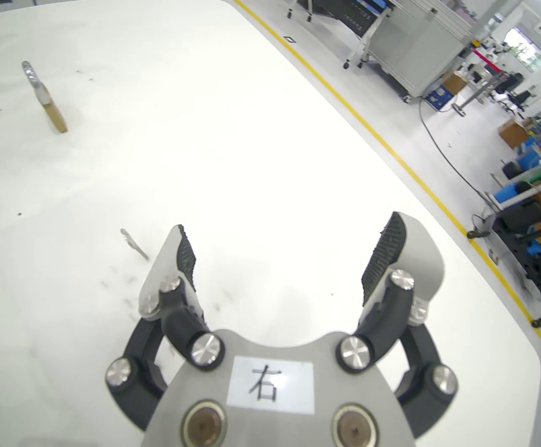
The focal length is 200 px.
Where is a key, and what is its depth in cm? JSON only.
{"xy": [135, 244], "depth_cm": 17.2}
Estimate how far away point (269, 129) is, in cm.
29.4
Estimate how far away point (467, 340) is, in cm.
24.9
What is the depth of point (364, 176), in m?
0.319
